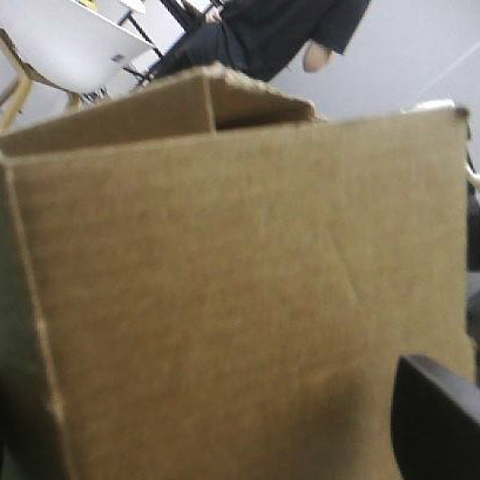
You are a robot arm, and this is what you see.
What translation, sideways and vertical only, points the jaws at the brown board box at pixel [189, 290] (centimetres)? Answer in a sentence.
Move the gripper 0.2 centimeters to the left and 3.0 centimeters up.
